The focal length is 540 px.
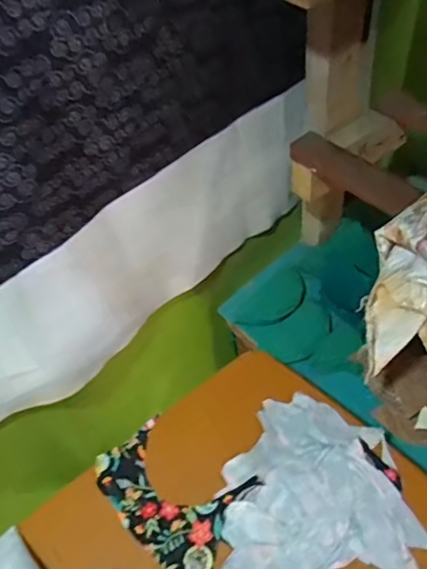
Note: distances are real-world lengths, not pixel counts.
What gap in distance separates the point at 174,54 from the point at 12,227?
0.25 metres

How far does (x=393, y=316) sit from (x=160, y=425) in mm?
282

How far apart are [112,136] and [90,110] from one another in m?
0.04

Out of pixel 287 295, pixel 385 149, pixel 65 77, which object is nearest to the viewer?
pixel 65 77

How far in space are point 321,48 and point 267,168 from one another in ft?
0.71

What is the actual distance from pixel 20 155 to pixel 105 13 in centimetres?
15.0

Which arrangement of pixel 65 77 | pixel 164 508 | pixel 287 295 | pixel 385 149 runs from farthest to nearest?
1. pixel 287 295
2. pixel 385 149
3. pixel 164 508
4. pixel 65 77

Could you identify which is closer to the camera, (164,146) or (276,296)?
(164,146)

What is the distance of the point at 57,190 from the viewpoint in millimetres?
551

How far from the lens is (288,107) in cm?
75.4

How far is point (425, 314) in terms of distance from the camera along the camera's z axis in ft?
1.65

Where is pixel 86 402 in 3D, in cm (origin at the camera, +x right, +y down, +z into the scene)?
(-21.2, 19.7, 90.2)

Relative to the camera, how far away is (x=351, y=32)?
2.005ft

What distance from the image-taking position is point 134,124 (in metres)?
0.58

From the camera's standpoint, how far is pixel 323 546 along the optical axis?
20.01 inches

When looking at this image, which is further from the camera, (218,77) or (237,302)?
(237,302)

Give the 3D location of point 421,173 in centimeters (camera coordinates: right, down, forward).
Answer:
(37.7, -20.2, 98.2)

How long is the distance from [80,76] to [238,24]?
0.20 meters

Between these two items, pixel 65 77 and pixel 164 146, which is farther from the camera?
pixel 164 146

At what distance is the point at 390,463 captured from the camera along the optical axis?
0.56 metres

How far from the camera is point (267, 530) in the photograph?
521 mm

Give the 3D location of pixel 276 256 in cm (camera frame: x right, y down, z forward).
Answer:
(10.6, -4.8, 91.6)

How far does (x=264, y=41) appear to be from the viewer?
0.63 metres
